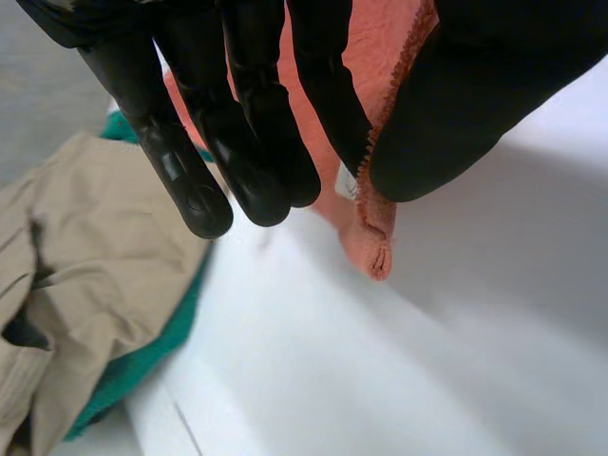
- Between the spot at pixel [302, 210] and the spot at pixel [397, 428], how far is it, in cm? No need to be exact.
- About 15 cm
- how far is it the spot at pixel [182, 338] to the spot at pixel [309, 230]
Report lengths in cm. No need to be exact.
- About 16 cm
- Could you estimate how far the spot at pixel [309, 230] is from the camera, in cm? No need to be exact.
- About 26 cm
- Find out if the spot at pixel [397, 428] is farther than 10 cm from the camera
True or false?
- True
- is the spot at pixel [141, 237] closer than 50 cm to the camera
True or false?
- True
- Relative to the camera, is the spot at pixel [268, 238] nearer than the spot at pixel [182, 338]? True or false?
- True
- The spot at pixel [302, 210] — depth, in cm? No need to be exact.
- About 27 cm
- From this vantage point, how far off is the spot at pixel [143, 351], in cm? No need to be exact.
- About 33 cm
